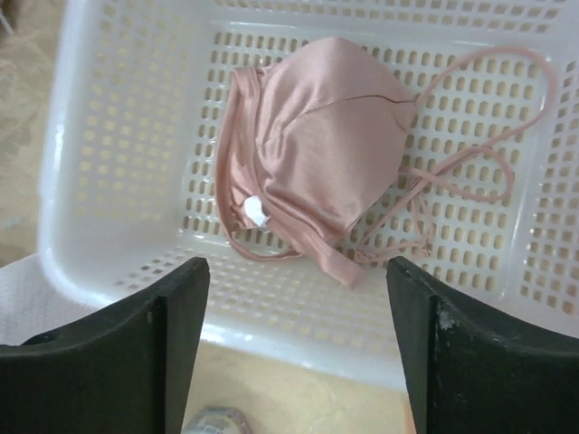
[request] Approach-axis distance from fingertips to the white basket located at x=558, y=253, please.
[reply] 2.2 inches
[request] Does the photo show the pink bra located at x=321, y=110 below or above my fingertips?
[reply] above
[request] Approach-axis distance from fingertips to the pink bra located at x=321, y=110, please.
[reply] 5.1 inches
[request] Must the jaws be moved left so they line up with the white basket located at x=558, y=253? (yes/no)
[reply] no
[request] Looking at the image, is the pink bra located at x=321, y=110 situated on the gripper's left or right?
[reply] right
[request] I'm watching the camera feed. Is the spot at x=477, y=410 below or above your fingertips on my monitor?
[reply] below
